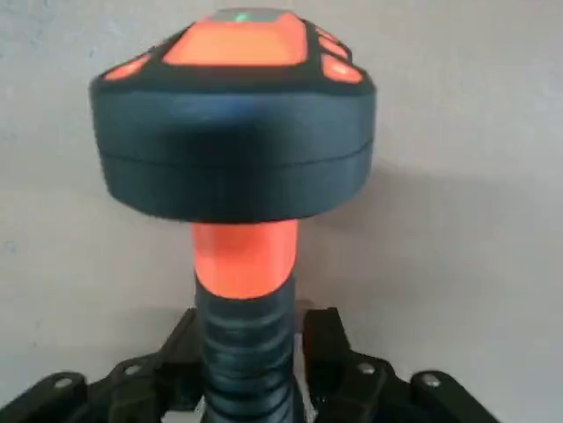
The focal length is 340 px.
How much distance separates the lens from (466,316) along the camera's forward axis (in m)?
0.17

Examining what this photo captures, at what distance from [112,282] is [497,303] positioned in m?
0.20

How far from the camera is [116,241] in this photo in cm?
16.5

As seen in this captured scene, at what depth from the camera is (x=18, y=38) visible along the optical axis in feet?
0.47

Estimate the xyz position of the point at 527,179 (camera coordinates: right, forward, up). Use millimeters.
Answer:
(114, 158, 17)

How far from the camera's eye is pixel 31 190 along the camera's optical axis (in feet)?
0.52

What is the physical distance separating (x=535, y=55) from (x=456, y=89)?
35 millimetres

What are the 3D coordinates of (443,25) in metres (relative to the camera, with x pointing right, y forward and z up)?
(0.068, 0.143, 0.081)

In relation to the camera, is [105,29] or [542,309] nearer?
[105,29]

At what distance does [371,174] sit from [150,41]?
0.11m

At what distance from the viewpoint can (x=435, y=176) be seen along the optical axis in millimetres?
158

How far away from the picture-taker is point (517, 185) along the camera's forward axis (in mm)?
159

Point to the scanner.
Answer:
[237,167]

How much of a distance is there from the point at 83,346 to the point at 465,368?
0.669 feet

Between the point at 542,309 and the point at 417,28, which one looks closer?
the point at 417,28

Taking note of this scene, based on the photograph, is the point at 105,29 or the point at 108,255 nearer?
the point at 105,29

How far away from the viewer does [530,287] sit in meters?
0.17

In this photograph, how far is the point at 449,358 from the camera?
180 mm
